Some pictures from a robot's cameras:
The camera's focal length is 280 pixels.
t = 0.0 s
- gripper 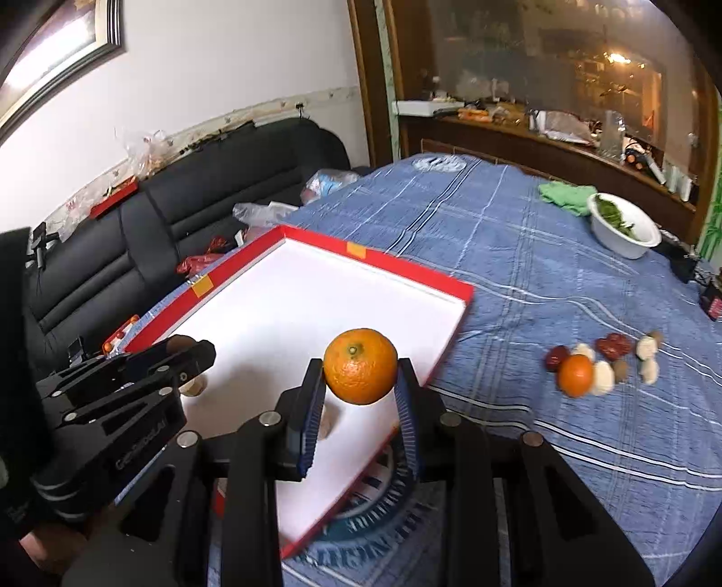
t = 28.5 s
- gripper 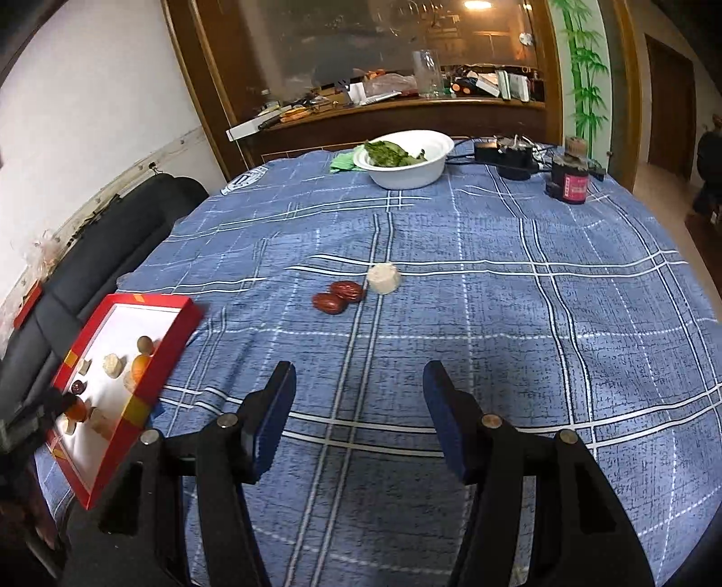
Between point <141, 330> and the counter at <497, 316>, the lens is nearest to the counter at <497, 316>.
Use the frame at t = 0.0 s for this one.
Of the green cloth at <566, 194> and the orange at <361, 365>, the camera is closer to the orange.
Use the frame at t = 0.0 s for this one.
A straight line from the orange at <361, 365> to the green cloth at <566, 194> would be 566 millimeters long.
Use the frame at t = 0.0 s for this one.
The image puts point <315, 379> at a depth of 99 millimeters.
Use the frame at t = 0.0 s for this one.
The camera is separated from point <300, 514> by 137 millimeters.
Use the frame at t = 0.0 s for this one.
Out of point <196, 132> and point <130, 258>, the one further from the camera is point <196, 132>.
